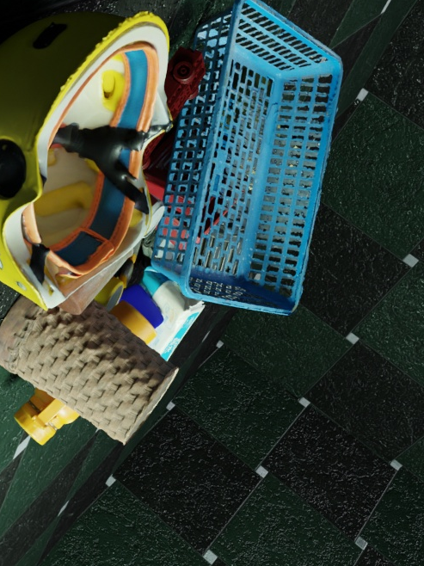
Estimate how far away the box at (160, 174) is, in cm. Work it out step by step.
Opposite edges: (153, 142), (153, 242)
Physical span across the view: about 14.6 cm
Apparent span = 242 - 142 = 100 px
Focal length: about 790 px
Distance = focal length * physical span / apparent span = 790 * 14.6 / 100 = 115.3 cm
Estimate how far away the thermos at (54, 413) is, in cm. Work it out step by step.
Opposite edges: (151, 299), (24, 431)
Physical span across the view: about 26.6 cm
Apparent span = sqrt((151 - 24)^2 + (431 - 299)^2) = 183 px
Distance = focal length * physical span / apparent span = 790 * 26.6 / 183 = 114.8 cm
